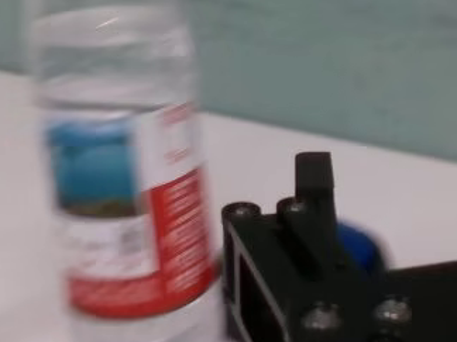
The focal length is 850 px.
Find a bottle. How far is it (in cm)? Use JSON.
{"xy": [109, 41], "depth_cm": 31.6}
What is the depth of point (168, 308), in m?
0.338
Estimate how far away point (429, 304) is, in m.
0.113
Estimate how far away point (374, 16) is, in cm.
59.8
